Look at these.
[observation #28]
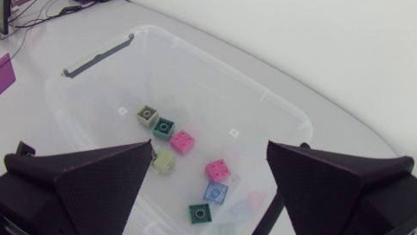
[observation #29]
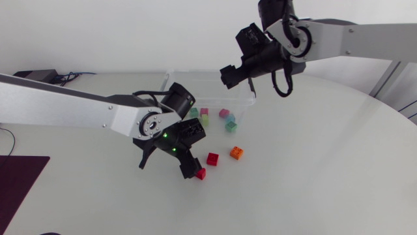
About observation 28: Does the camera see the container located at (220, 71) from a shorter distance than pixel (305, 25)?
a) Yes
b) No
a
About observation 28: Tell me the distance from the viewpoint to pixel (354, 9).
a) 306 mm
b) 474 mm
a
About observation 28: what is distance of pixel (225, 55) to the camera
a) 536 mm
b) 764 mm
a
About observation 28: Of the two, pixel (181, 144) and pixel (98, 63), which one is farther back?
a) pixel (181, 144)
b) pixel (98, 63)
a
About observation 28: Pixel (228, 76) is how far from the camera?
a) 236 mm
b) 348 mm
a
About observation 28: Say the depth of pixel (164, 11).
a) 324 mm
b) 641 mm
b
